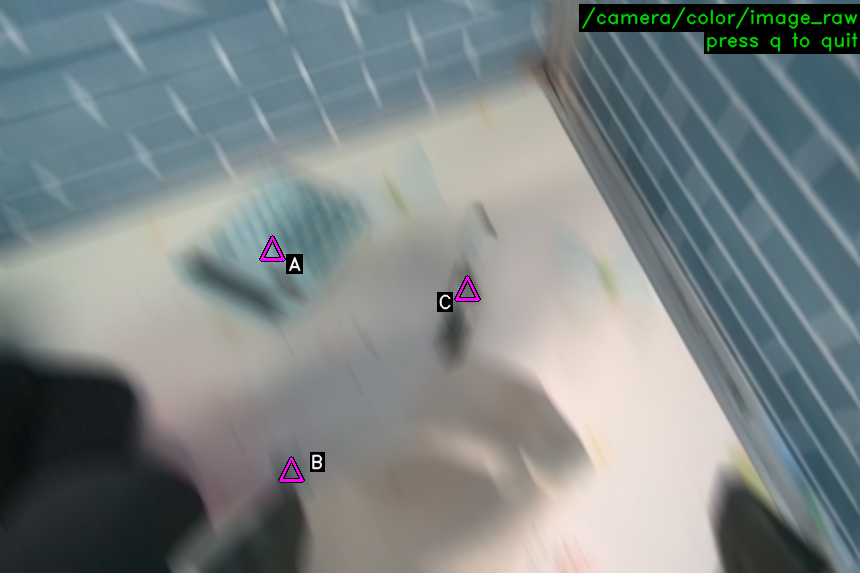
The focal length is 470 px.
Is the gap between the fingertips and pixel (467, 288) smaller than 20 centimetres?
no
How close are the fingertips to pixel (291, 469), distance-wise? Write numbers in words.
thirty-nine centimetres
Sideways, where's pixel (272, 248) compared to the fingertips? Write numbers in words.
left: twenty-three centimetres
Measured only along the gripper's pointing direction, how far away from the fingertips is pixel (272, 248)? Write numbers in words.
thirty-five centimetres
